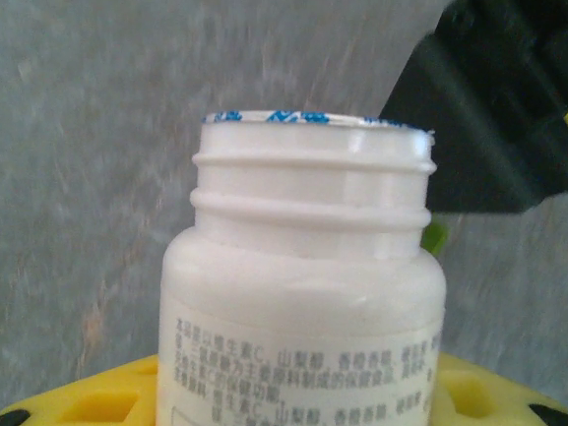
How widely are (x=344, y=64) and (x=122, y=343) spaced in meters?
0.244

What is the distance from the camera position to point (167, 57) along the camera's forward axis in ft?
0.972

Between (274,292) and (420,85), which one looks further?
(420,85)

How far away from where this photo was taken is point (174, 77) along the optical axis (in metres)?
0.288

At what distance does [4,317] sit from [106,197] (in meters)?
0.087

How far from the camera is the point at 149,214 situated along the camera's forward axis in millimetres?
239

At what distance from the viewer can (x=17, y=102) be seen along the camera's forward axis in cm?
27.5

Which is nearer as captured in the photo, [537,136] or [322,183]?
[322,183]

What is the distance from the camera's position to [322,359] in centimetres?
4.9

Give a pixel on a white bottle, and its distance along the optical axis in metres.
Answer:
(305, 306), 0.049 metres

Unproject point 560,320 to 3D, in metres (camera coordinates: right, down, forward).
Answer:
(0.154, 0.060, 0.215)

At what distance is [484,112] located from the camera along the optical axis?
0.112 metres

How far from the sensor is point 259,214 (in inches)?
2.07

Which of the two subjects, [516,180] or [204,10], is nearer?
[516,180]

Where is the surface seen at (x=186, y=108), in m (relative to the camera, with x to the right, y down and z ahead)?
(-0.069, -0.074, 0.275)

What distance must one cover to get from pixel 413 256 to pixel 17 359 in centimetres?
22.7

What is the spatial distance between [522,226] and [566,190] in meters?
0.149

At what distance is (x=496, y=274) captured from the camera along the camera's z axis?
0.226 meters
